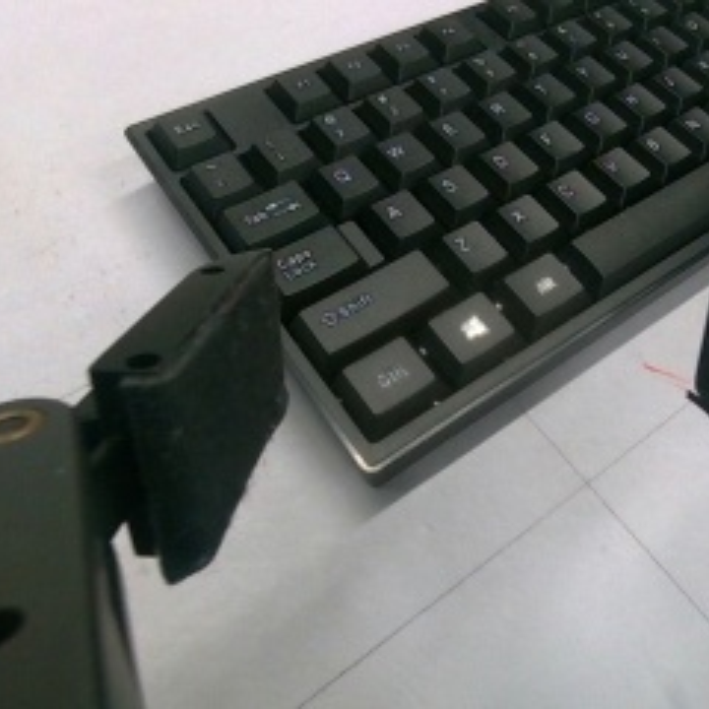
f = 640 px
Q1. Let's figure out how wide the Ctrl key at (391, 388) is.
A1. around 0.020 meters

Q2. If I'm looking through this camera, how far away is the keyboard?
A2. around 0.184 meters

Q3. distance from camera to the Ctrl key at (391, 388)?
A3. around 0.145 meters

